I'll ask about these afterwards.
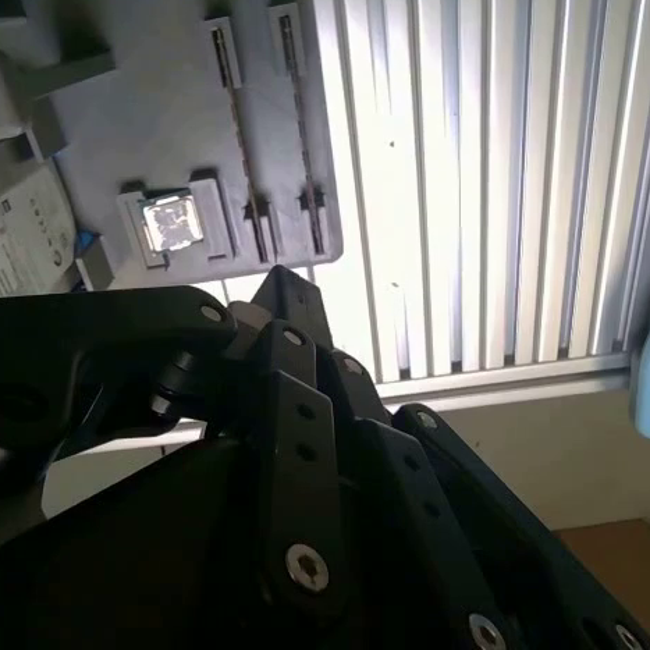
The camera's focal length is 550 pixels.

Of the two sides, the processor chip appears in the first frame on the left.
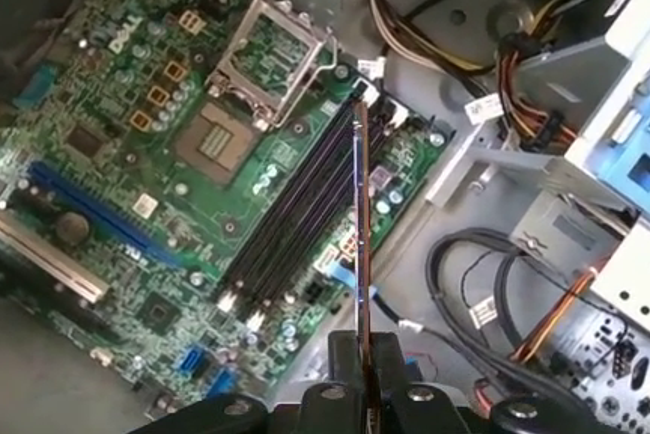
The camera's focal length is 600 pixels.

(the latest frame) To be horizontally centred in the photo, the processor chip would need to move right.
